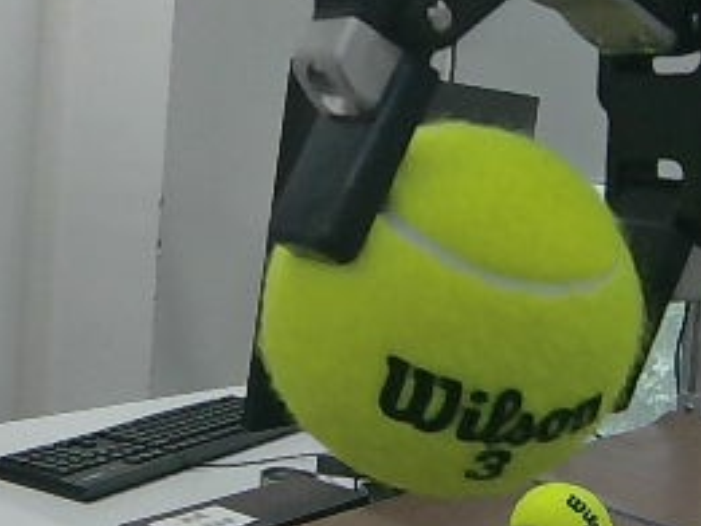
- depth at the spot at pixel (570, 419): 21.5 cm
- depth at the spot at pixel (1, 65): 249.4 cm
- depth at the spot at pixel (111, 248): 246.9 cm
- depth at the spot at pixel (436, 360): 20.3 cm
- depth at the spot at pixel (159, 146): 239.4 cm
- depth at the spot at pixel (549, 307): 20.5 cm
